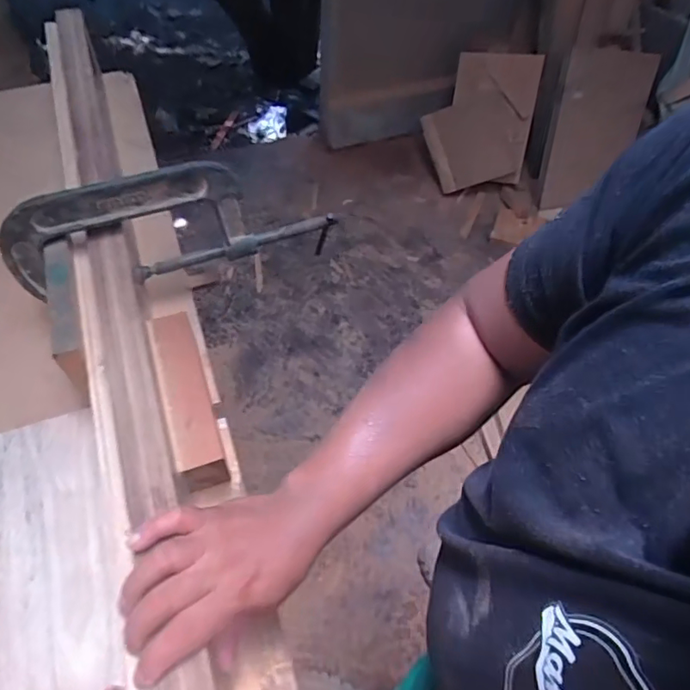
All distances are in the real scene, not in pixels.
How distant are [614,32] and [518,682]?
213.2 centimetres

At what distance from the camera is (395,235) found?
6.342 ft

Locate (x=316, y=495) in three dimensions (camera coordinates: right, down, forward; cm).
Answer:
(-2.3, 11.4, 40.7)

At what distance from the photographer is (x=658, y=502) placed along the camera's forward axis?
0.711ft

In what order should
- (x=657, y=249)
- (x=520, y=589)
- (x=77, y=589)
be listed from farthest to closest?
(x=77, y=589), (x=520, y=589), (x=657, y=249)

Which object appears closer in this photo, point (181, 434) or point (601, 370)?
point (601, 370)

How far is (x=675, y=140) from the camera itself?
0.254 metres

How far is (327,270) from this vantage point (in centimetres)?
185.3

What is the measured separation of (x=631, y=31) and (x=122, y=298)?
195.0 cm

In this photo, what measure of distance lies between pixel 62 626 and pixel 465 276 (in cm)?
163.5

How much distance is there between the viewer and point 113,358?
45.3cm

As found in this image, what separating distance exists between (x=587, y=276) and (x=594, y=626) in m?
0.168

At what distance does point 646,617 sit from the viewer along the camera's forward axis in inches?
7.64

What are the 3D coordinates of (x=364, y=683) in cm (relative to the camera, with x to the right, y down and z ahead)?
(3.8, 73.3, 119.7)

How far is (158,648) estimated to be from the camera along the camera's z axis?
335 millimetres

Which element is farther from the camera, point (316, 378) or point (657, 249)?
point (316, 378)

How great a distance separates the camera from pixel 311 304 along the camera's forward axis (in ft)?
5.718

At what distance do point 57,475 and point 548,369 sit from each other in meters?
0.440

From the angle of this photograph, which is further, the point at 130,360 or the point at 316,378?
the point at 316,378

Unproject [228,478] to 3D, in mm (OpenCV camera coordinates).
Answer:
(-111, 126, 501)

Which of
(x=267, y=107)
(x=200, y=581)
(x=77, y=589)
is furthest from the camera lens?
(x=267, y=107)

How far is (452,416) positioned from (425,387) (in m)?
0.031

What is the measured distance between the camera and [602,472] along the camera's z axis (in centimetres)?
24.2
